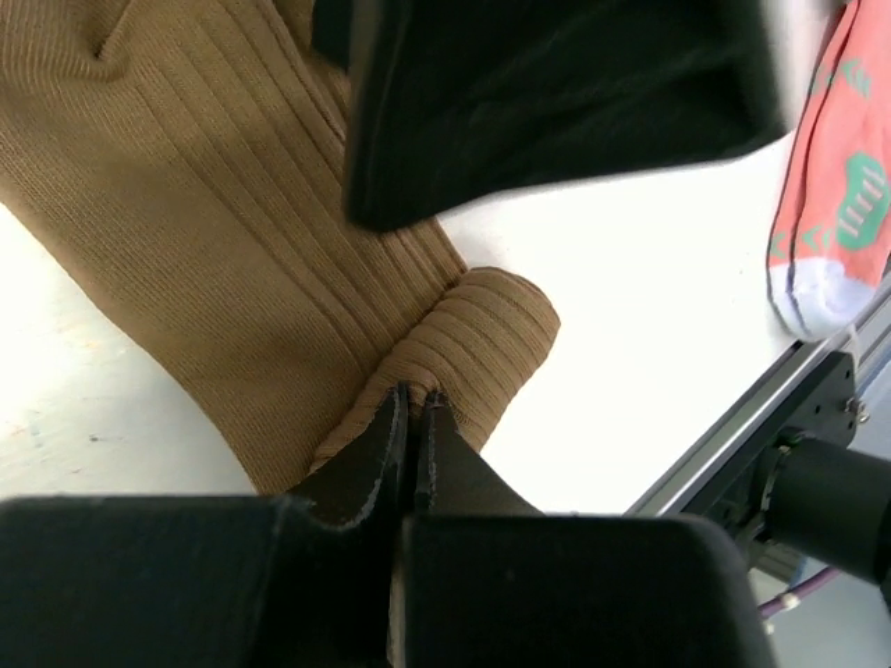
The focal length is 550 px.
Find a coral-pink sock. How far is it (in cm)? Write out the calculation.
Pixel: (830, 240)
Edges: (829, 41), (829, 336)
Apparent span = 336 - 41 = 295 px
Physical span: about 15.5 cm
Distance from the camera = focal length * physical span / apparent span = 550 * 15.5 / 295 = 28.9 cm
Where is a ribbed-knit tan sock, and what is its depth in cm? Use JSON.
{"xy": [171, 128], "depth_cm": 12.5}
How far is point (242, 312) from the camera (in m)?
0.135
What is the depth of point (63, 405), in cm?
12.6
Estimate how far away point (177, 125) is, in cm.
12.5
